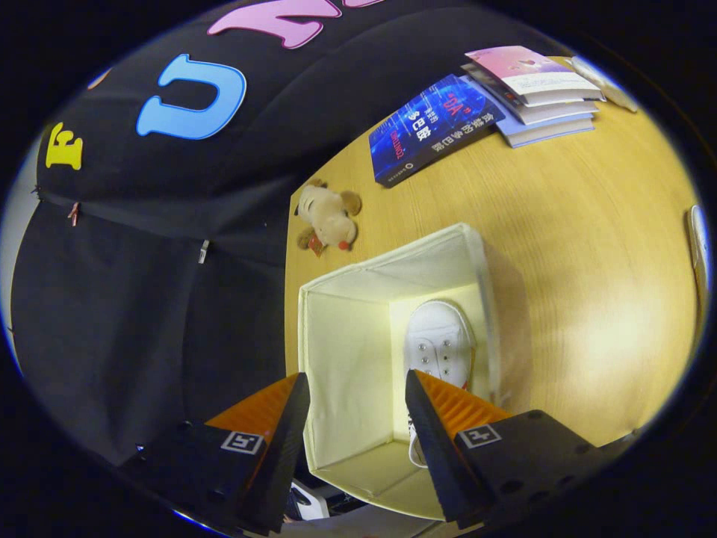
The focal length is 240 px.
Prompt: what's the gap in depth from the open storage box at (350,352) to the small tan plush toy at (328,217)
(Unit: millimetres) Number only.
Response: 184

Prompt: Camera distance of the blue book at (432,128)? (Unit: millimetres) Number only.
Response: 309

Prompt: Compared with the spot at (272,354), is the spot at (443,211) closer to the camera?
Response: yes

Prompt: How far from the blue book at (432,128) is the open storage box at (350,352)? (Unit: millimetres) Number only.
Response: 391

